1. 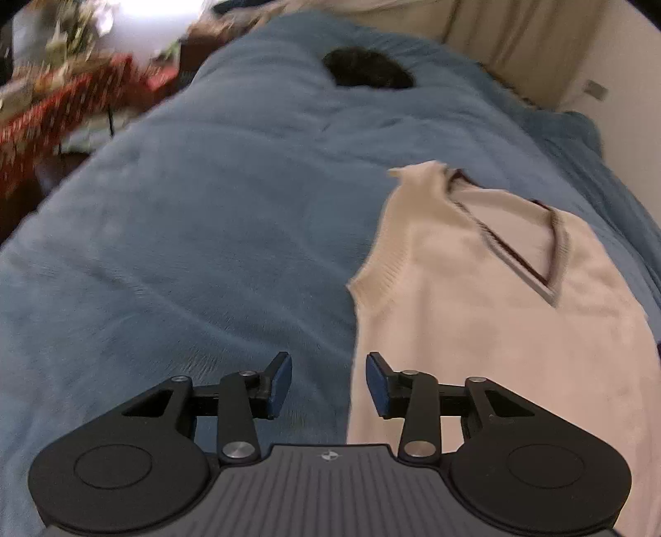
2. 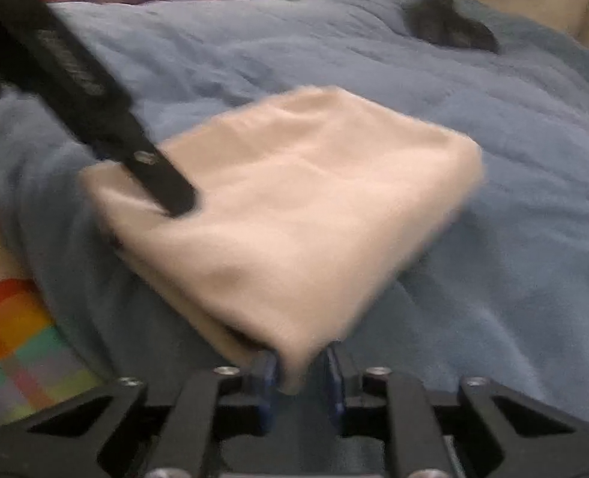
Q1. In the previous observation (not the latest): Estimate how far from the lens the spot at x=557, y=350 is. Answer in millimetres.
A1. approx. 219 mm

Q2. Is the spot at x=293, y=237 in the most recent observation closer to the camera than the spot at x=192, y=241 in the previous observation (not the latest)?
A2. yes

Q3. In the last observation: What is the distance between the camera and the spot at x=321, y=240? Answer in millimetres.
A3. approx. 182 mm

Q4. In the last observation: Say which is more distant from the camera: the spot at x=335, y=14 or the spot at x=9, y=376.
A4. the spot at x=335, y=14

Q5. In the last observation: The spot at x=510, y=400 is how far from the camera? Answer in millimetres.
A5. approx. 75 mm

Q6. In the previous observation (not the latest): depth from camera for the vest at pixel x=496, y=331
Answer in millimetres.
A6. approx. 222 mm

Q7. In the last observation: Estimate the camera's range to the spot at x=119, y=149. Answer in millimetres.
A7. approx. 186 mm

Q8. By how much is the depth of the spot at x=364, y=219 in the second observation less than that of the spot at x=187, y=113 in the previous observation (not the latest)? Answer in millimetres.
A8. 180 mm

